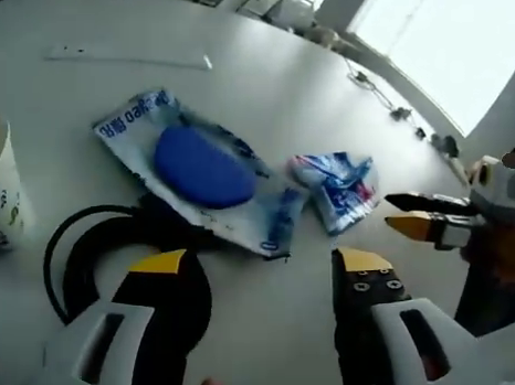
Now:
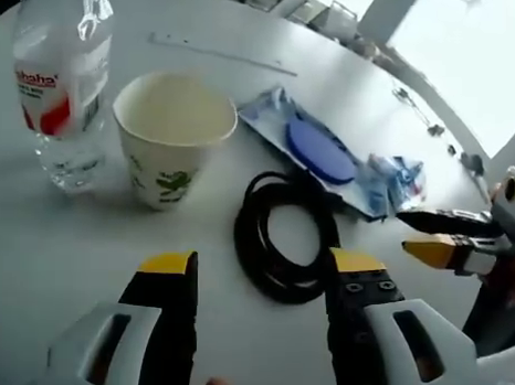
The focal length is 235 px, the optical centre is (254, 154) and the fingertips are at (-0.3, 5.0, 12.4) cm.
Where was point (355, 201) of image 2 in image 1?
[244, 233]
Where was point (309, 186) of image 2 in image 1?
[164, 220]
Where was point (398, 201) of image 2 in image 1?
[329, 217]
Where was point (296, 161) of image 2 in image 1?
[154, 185]
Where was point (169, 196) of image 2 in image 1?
out of view
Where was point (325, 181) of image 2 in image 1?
[198, 207]
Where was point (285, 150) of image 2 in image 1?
[141, 171]
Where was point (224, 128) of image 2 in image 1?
out of view
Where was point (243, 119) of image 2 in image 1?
[100, 137]
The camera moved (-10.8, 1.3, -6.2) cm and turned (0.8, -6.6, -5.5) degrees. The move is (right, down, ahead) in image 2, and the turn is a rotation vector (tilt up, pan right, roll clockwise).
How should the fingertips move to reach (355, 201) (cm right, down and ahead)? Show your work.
Same point in image 1: (244, 233)
Lens distortion: too large to triangulate
Depth by eye ≈ 24.0 cm
Right of the camera ≈ 11.1 cm
Down from the camera ≈ 5.3 cm
From the fingertips = (right, down, depth) − fingertips = (11.1, 5.3, 24.0) − (-0.3, 5.0, 12.4) = (11.4, 0.3, 11.6) cm
Between the fingers? no
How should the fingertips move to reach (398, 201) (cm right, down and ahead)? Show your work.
Same point in image 1: (329, 217)
Lens distortion: too large to triangulate
Depth by eye ≈ 28.8 cm
Right of the camera ≈ 20.7 cm
Down from the camera ≈ 6.8 cm
From the fingertips = (right, down, depth) − fingertips = (20.7, 6.8, 28.8) − (-0.3, 5.0, 12.4) = (21.0, 1.8, 16.4) cm
Between the fingers? no
